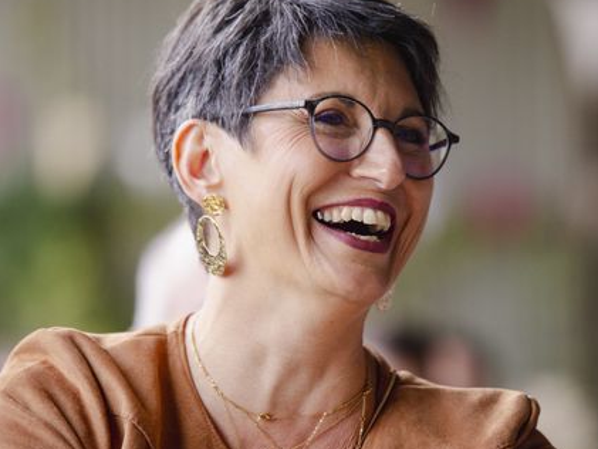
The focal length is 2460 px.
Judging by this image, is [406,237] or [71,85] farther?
[71,85]

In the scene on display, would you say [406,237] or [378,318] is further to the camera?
[378,318]

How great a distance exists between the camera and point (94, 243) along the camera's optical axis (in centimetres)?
1320

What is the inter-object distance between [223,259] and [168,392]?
0.64 feet

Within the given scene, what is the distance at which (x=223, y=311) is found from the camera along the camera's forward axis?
3.34 meters

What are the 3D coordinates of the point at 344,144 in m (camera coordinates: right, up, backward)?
(0.06, 0.10, -3.18)

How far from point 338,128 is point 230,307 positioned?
307mm

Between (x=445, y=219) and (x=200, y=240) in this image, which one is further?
(x=445, y=219)

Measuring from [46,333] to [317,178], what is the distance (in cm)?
45

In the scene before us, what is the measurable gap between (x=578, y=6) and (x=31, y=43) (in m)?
3.04

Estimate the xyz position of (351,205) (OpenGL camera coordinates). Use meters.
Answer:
(0.07, 0.02, -3.17)

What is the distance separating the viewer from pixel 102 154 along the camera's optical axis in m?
13.5

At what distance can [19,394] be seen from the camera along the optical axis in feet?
10.3

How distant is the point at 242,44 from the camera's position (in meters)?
3.28

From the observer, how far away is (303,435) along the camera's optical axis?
131 inches

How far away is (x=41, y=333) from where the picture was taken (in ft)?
10.8

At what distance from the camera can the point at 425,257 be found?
13481mm

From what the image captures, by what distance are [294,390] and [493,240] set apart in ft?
34.0

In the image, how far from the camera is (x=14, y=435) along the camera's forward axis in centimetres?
307

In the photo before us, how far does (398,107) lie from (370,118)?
0.08 metres

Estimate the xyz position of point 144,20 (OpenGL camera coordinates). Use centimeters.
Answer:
(-86, 113, -1364)
